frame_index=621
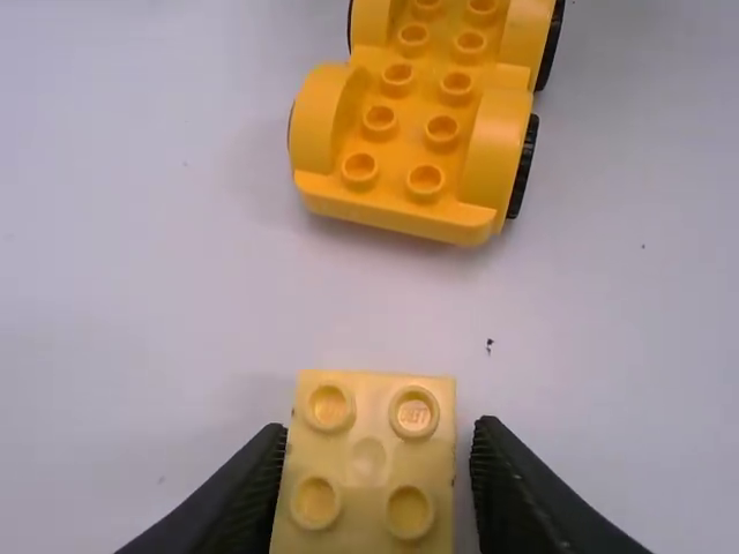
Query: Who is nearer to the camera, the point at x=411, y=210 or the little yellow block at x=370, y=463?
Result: It looks like the little yellow block at x=370, y=463 is nearer.
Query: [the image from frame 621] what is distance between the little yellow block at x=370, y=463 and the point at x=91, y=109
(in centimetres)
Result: Approximately 15.7 cm.
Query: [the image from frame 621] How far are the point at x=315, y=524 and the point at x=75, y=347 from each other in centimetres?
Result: I'd say 8.5 cm.
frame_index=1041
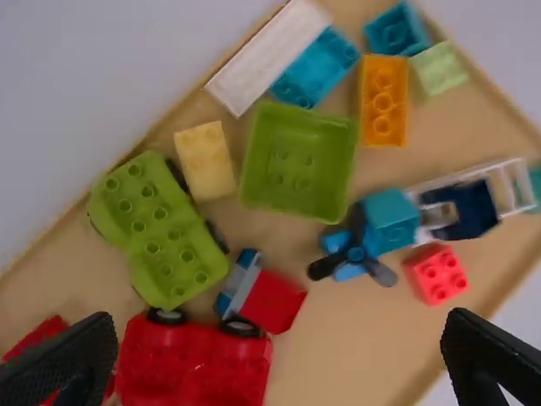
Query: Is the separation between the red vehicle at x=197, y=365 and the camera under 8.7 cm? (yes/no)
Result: no
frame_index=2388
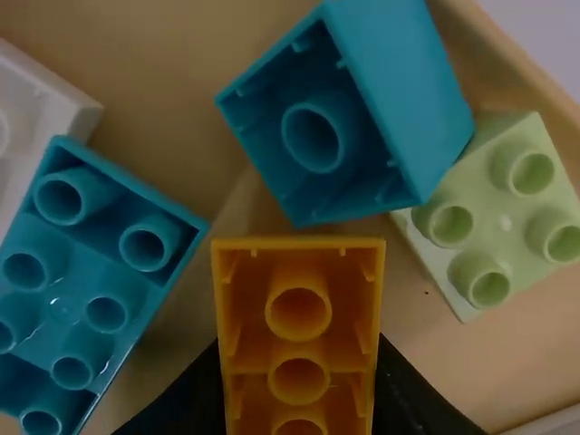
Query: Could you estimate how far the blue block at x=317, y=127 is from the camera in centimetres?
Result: Close to 6.3 cm.
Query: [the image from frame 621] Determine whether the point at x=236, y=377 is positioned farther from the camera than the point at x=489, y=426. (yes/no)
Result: yes
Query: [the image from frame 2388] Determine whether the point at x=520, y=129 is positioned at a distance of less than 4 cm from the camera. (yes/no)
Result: no
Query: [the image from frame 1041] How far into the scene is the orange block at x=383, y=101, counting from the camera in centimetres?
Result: 23.6 cm or so.
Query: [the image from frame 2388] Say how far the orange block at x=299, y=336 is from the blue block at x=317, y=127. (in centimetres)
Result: My estimate is 4.0 cm.
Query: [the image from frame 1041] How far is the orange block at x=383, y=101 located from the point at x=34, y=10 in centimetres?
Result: Roughly 25.8 cm.
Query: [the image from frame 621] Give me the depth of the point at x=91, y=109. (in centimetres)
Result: That's 15.8 cm.
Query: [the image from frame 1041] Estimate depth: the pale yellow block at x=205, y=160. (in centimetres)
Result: Depth: 23.2 cm.
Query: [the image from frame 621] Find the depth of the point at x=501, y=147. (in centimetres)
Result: The point at x=501, y=147 sits about 9.9 cm away.
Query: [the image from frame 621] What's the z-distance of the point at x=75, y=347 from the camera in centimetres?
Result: Approximately 11.9 cm.
